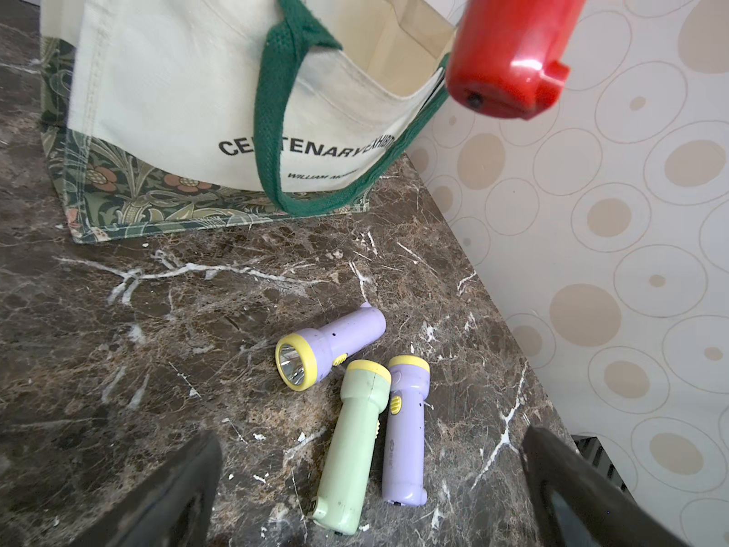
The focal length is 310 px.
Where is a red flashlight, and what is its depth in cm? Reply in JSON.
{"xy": [507, 71], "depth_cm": 9.8}
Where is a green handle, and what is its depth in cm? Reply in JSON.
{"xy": [300, 33], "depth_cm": 14.0}
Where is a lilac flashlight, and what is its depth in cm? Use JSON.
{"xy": [403, 491], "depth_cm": 25.6}
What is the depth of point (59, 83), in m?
0.233
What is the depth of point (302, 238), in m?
0.373
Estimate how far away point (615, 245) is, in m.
0.493
